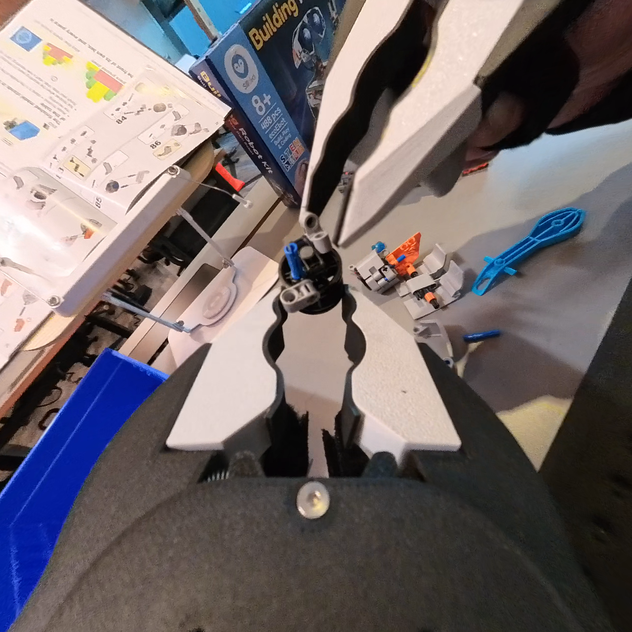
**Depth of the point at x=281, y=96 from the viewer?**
~37.3 centimeters

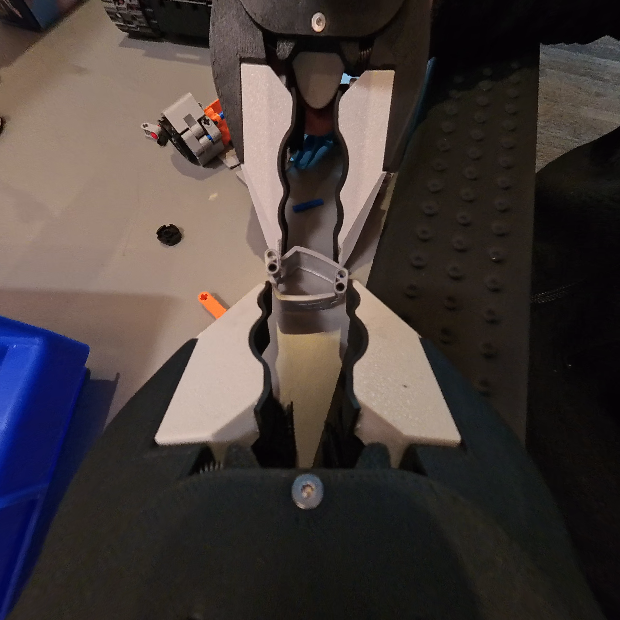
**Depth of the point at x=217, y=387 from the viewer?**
~7.4 centimeters

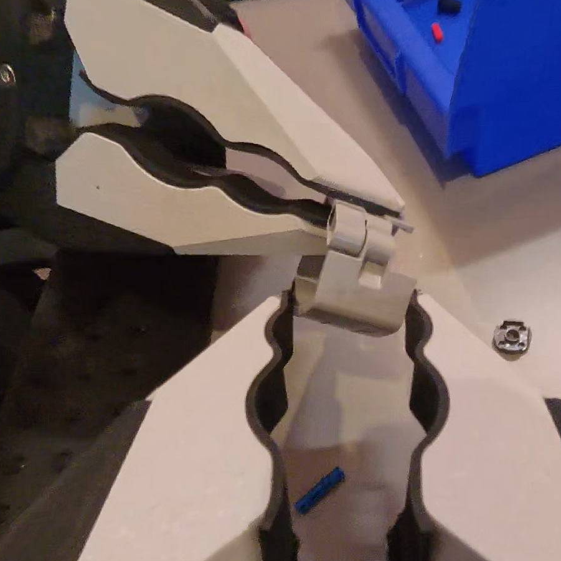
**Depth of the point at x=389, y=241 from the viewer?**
~12.9 centimeters

